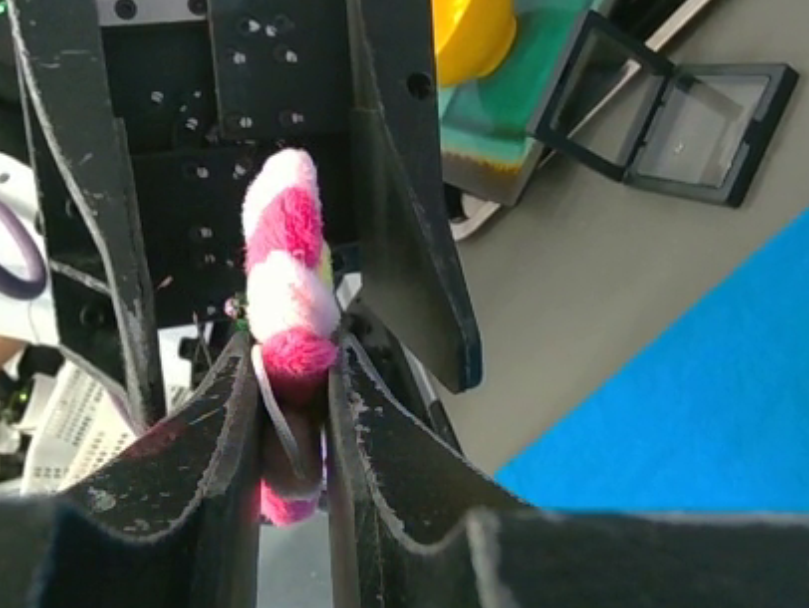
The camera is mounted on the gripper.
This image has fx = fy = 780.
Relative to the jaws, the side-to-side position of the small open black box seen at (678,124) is 7.5 in right.
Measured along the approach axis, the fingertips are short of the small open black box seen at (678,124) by 8.8 in.
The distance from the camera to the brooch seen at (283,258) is 4.9 in.
